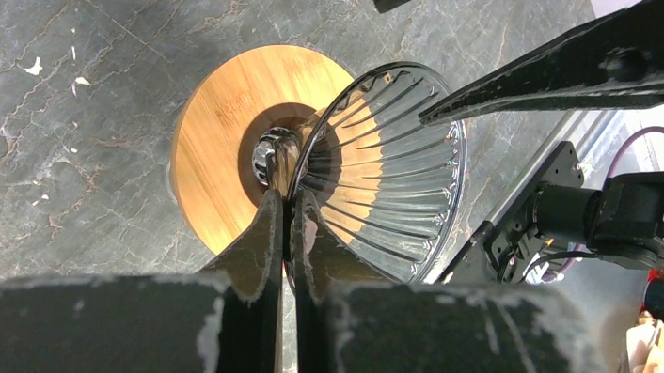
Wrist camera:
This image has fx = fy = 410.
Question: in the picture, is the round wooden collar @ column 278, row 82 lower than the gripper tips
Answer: No.

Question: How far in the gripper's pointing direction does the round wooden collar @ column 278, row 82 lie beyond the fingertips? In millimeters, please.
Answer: I'd say 77 mm.

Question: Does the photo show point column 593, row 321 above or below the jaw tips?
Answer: Point column 593, row 321 appears below the jaw tips in the photo.

